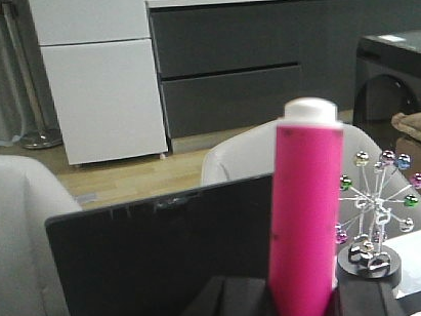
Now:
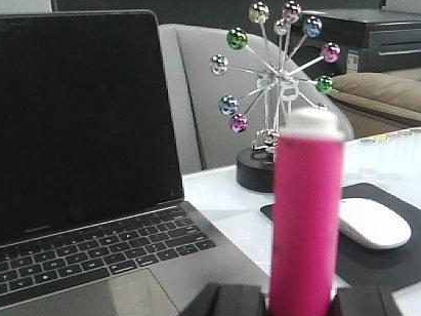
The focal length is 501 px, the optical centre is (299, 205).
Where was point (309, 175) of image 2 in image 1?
moved
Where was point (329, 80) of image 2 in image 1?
[415, 198]
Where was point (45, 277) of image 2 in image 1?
out of view
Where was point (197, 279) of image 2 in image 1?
out of view
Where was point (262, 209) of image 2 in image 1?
hidden
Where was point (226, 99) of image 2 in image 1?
hidden
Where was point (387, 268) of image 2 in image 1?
out of view
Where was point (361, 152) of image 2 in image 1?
out of view
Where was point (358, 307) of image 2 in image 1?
on the gripper
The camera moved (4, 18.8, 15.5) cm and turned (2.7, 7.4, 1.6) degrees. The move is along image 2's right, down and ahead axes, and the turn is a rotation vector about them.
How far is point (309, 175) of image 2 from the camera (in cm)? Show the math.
Match in image 1: it moved, so can't triangulate
Depth by eye ≈ 9.9 cm
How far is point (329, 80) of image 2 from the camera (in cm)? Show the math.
Match in image 1: (415, 198)
Lens distortion: small
With the camera's turn undone = (415, 198) rotated by (-2.7, -7.4, -1.6) degrees = (349, 219)
Disparity in y = 219 - 80 = 139 px
Pixels from centre = 219 - 205 = 14 px
Depth = (focal length × move down - pixels from centre × move ahead) / disparity = (501 × 18.8 - 14 × 15.5) / 139 = (9418.8 - 217) / 139 = 9201.8 / 139 = 66.2 cm
